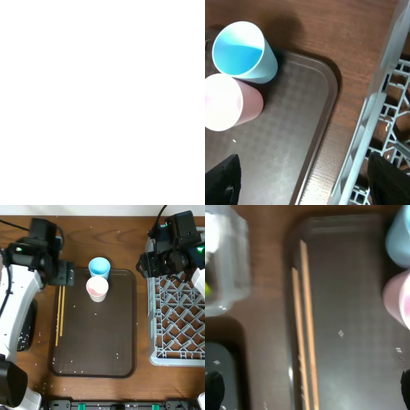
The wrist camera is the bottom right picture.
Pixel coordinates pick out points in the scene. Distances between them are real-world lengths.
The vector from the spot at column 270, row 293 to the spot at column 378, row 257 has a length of fifteen centimetres.
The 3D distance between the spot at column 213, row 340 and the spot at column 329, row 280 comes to nineteen centimetres.
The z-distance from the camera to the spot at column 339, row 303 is twenty-seven centimetres.
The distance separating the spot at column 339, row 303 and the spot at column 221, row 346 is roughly eighteen centimetres.
